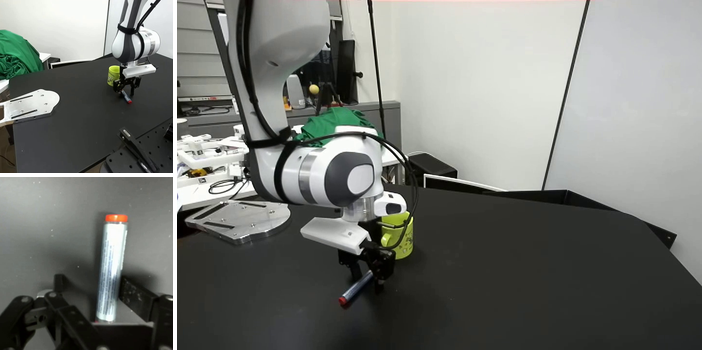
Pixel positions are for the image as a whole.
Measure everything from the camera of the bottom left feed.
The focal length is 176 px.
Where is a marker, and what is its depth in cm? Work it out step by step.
Pixel: (111, 273)
Opposite edges: (100, 267), (122, 269)
Size in the image = sqrt((122 - 100)^2 + (269 - 267)^2) = 22 px
Real size: about 1.8 cm
Distance from the camera = focal length * real size / size in the image = 176 * 1.8 / 22 = 14.4 cm
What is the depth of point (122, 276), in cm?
16.1
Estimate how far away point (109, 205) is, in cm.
15.2
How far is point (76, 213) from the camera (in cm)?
15.5
